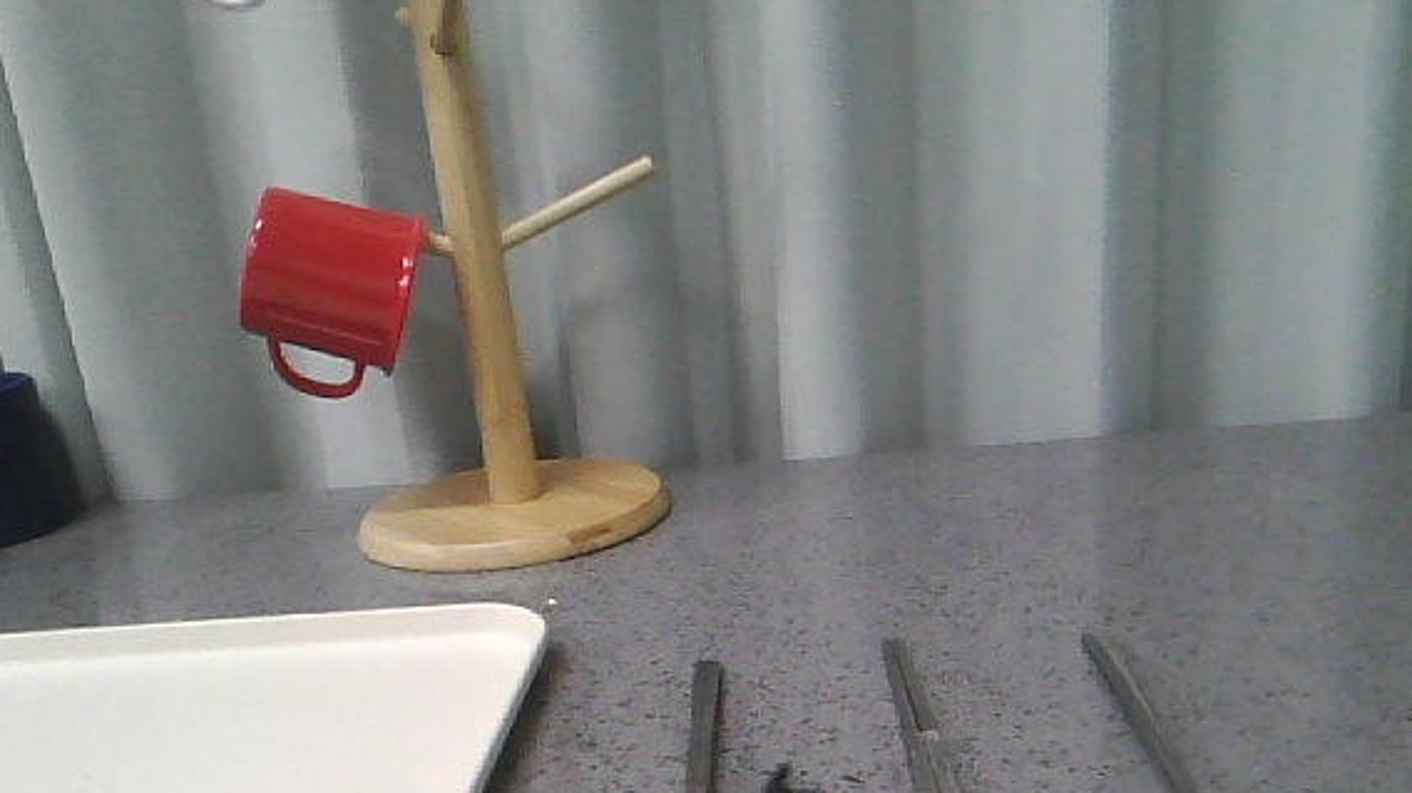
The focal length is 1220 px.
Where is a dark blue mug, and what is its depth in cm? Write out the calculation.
Position in the image: (16, 473)
Endpoints: (19, 374), (19, 540)
Size in pixels = 540 - 374 = 166 px
Physical size: about 8.7 cm
Distance from the camera = focal length * physical size / size in pixels = 1220 * 8.7 / 166 = 63.9 cm
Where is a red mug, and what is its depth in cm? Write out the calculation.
Position in the image: (331, 267)
Endpoints: (242, 280), (405, 315)
Size in pixels = sqrt((405 - 242)^2 + (315 - 280)^2) = 167 px
Physical size: about 6.8 cm
Distance from the camera = focal length * physical size / size in pixels = 1220 * 6.8 / 167 = 49.7 cm
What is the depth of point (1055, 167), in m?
0.63
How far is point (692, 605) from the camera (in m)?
0.48
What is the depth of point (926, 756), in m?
0.36
